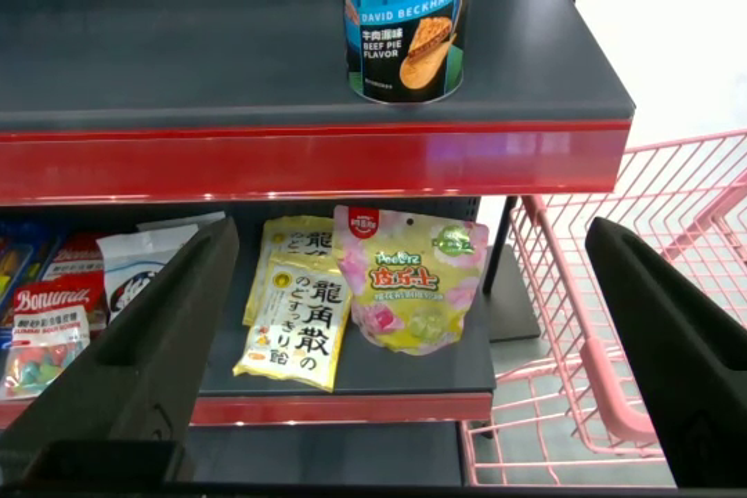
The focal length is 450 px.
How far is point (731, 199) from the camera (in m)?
0.643
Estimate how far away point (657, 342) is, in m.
0.094
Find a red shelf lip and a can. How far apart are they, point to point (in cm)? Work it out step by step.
Red shelf lip: at (245, 410), depth ≈ 59.2 cm
Can: at (406, 33), depth ≈ 22.1 cm
Offset in the image plane ≈ 36.9 cm
Depth offset = 59.2 - 22.1 = 37.1 cm
Straight-line distance = sqrt(offset in the image plane^2 + depth offset^2) = sqrt(36.9^2 + 37.1^2) = 52.3 cm
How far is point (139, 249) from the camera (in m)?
0.659
